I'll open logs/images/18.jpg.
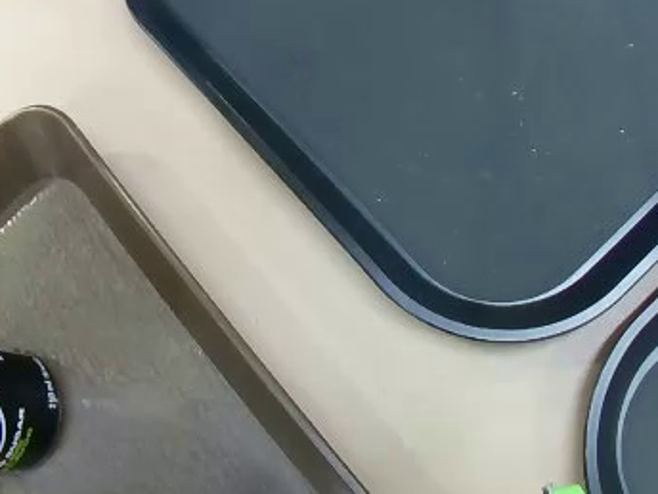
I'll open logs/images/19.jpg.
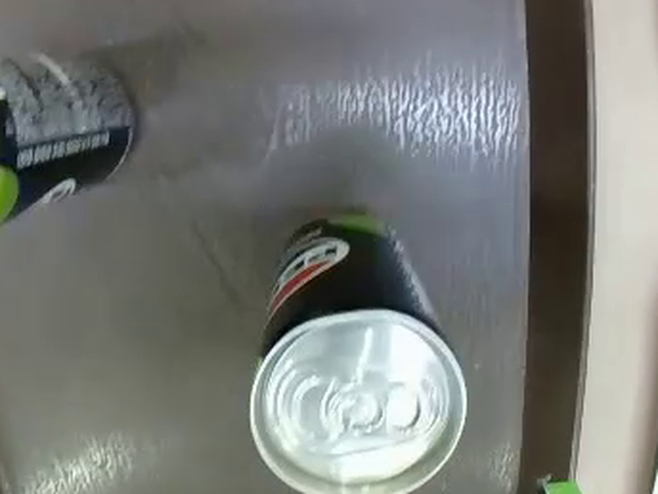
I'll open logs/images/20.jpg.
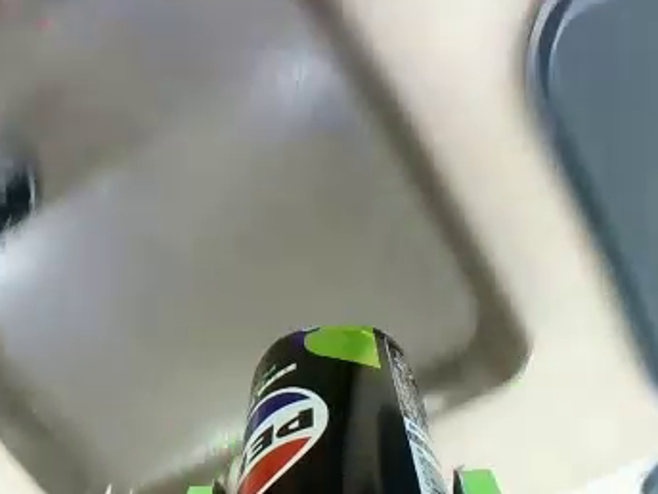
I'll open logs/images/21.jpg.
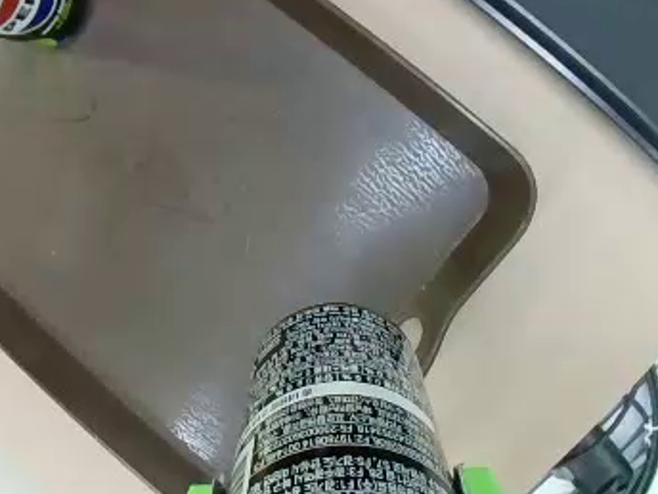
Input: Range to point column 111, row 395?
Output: In this image, the depth of point column 111, row 395 is roughly 0.416 m.
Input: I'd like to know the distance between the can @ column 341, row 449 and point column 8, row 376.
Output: The estimated distance from point column 8, row 376 to the can @ column 341, row 449 is 0.390 m.
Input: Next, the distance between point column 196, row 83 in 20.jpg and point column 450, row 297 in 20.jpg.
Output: Straight-line distance, point column 196, row 83 in 20.jpg to point column 450, row 297 in 20.jpg: 0.158 m.
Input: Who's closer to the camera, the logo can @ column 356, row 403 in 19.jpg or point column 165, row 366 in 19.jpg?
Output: Of the logo can @ column 356, row 403 in 19.jpg and point column 165, row 366 in 19.jpg, nearest the camera position is the logo can @ column 356, row 403 in 19.jpg.
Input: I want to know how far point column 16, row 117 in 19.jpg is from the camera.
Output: From the lens, point column 16, row 117 in 19.jpg is about 0.161 m away.
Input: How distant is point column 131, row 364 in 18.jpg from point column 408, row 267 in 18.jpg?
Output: The 3D distance between point column 408, row 267 in 18.jpg and point column 131, row 364 in 18.jpg comes to 0.110 m.
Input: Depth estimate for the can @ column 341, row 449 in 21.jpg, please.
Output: The camera is separated from the can @ column 341, row 449 in 21.jpg by 0.121 m.
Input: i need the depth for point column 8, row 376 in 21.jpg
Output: Point column 8, row 376 in 21.jpg has a depth from the camera of 0.437 m.
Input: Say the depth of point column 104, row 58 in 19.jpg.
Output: From where the picture was taken, point column 104, row 58 in 19.jpg is about 0.255 m away.
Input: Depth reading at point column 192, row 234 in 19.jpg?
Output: The estimated depth of point column 192, row 234 in 19.jpg from the camera is 0.271 m.
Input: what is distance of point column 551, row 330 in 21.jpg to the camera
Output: Relative to the camera, point column 551, row 330 in 21.jpg sits at a depth of 0.368 m.
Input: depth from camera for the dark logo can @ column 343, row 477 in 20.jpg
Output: In camera coordinates, the dark logo can @ column 343, row 477 in 20.jpg has a depth of 0.122 m.
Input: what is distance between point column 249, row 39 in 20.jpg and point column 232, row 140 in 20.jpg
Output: Straight-line distance, point column 249, row 39 in 20.jpg to point column 232, row 140 in 20.jpg: 0.047 m.
